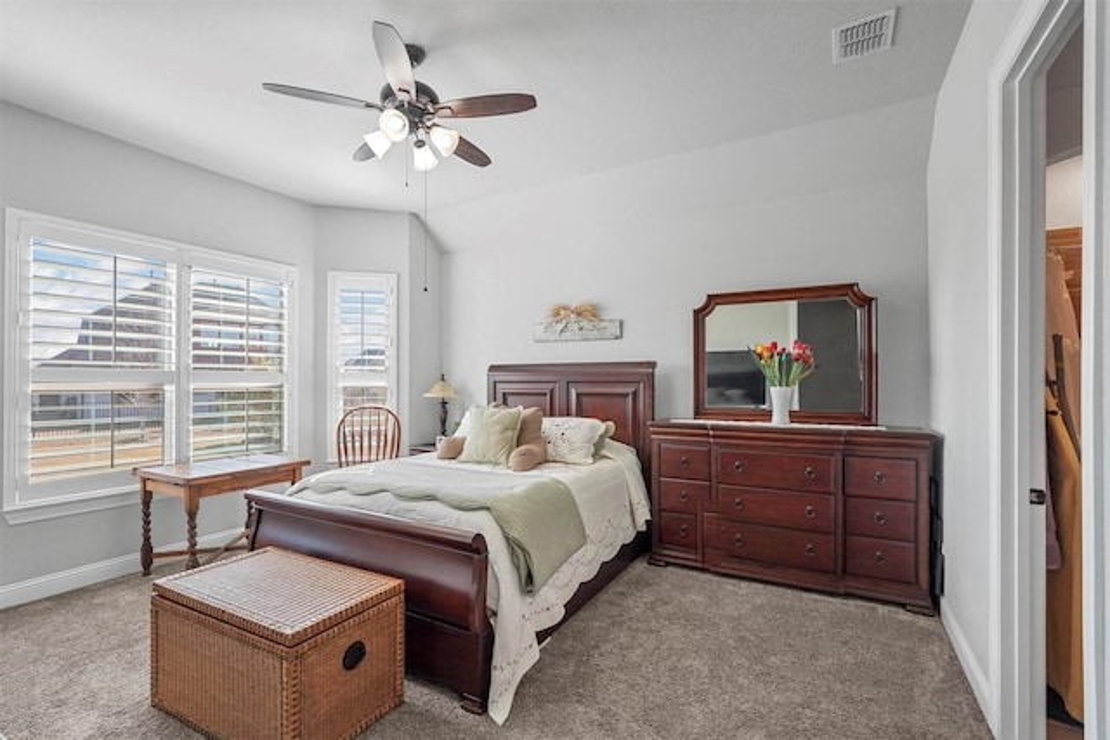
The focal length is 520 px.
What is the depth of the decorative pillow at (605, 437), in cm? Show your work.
Edge pixels: (604, 420), (596, 459)
Physical size ≈ 27.7 cm
Size in pixels = √((604 − 596)² + (459 − 420)²) = 40 px
Distance from the camera = focal length × physical size ÷ size in pixels = 520 × 27.7 ÷ 40 = 360.1 cm
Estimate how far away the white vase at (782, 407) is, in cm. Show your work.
Edge pixels: (782, 386), (781, 425)
Physical size ≈ 25.5 cm
Size in pixels = √((782 − 781)² + (425 − 386)²) = 39 px
Distance from the camera = focal length × physical size ÷ size in pixels = 520 × 25.5 ÷ 39 = 340.0 cm
